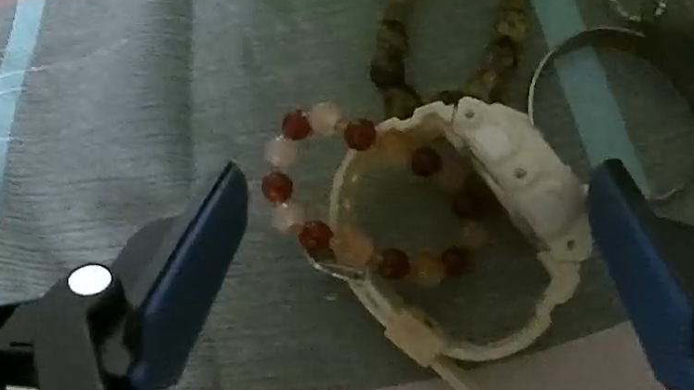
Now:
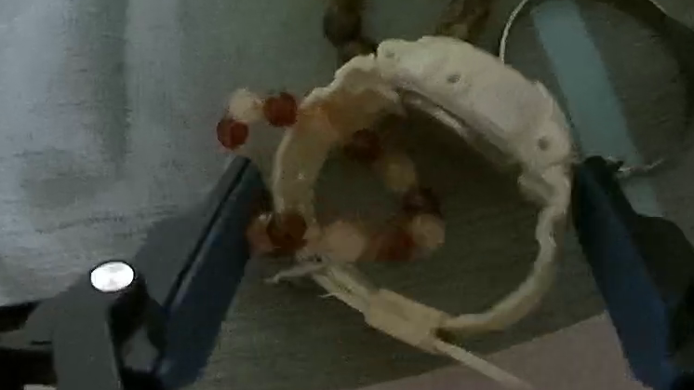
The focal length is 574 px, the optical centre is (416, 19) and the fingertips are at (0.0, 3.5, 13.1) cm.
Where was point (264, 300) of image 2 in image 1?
[314, 306]
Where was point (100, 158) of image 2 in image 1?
[170, 185]
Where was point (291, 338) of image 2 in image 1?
[337, 340]
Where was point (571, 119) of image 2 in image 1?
[587, 159]
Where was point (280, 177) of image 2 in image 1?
[332, 200]
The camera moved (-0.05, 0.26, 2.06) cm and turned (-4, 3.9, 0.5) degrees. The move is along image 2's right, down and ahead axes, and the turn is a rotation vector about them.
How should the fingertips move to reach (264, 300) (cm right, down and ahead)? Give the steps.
In image 1: (314, 306)
Lens distortion: too large to triangulate
Estimated depth ≈ 11.8 cm
Right of the camera ≈ -3.5 cm
Down from the camera ≈ 6.5 cm
Offset = (right, down, depth) - fingertips = (-3.5, 6.5, 11.8) - (0.0, 3.5, 13.1) = (-3.5, 3.0, -1.3) cm
Is that point where the fingertips would close? no
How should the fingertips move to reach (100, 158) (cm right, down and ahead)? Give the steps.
In image 1: (170, 185)
Lens distortion: too large to triangulate
Estimated depth ≈ 13.3 cm
Right of the camera ≈ -8.4 cm
Down from the camera ≈ 3.7 cm
Offset = (right, down, depth) - fingertips = (-8.4, 3.7, 13.3) - (0.0, 3.5, 13.1) = (-8.4, 0.2, 0.2) cm
Is that point where the fingertips would close? no
